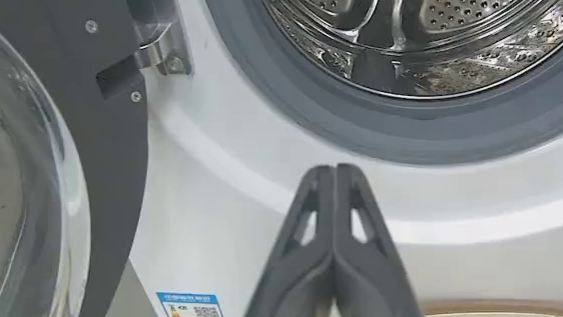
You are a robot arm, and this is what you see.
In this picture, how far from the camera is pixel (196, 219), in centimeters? 47.5 cm
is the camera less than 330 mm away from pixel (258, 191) nope
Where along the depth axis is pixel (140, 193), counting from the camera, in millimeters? 370 mm
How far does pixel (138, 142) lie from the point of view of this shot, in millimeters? 357 mm
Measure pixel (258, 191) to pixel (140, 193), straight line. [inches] 4.3 in
